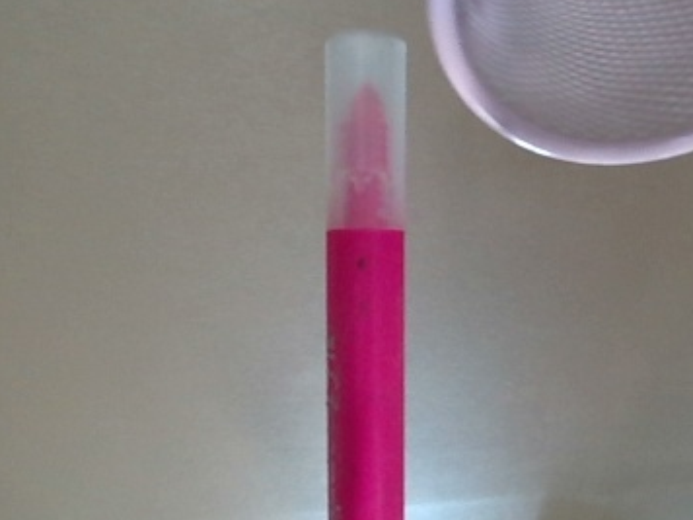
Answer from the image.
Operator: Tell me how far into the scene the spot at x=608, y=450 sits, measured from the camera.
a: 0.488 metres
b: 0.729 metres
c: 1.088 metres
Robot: a: 0.488 metres
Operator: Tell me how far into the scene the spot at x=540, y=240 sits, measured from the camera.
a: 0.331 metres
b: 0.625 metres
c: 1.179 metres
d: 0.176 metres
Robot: a: 0.331 metres
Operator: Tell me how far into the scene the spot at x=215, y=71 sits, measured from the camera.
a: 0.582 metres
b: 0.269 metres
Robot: b: 0.269 metres
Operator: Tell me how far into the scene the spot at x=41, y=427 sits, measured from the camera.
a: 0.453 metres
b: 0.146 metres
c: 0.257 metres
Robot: a: 0.453 metres
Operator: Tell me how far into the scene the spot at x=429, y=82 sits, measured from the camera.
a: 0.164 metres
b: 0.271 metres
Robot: b: 0.271 metres
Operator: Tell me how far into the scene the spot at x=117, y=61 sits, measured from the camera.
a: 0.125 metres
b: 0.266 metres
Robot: b: 0.266 metres
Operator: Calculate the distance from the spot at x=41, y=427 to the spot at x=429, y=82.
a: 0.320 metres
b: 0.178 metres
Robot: a: 0.320 metres
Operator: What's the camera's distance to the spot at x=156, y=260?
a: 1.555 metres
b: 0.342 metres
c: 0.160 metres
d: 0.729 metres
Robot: b: 0.342 metres
